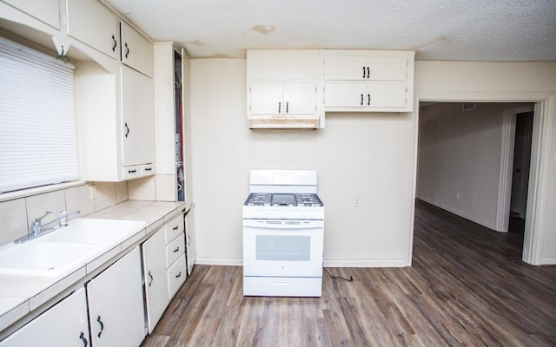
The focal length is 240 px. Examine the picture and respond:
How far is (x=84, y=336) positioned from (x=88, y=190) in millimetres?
1188

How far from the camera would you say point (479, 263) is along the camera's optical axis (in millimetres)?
3078

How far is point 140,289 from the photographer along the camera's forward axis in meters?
1.74

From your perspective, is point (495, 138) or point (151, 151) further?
point (495, 138)

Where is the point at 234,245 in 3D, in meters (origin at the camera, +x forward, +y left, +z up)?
(3.02, 0.54, -0.89)

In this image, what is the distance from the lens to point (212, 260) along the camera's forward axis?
3.03 meters

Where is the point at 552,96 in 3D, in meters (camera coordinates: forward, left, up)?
(2.91, -3.26, 0.91)

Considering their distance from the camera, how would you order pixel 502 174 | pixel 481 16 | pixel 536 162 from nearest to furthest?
pixel 481 16 → pixel 536 162 → pixel 502 174

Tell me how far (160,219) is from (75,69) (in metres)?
1.34

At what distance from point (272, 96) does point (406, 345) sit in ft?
8.02

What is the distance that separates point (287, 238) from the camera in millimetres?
2320

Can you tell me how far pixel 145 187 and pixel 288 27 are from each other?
82.0 inches

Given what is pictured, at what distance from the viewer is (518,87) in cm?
290

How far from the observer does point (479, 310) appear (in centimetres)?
221

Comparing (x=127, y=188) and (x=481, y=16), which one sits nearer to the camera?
(x=481, y=16)

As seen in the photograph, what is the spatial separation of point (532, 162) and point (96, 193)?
16.0 feet

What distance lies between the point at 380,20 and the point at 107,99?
2.26 metres

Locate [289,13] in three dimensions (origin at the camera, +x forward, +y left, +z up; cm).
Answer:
(190, -9, 125)

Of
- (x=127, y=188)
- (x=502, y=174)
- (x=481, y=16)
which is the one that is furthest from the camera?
(x=502, y=174)

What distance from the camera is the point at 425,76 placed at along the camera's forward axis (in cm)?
286

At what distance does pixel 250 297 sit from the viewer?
2.39m

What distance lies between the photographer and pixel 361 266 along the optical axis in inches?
118

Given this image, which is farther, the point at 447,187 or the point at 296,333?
the point at 447,187
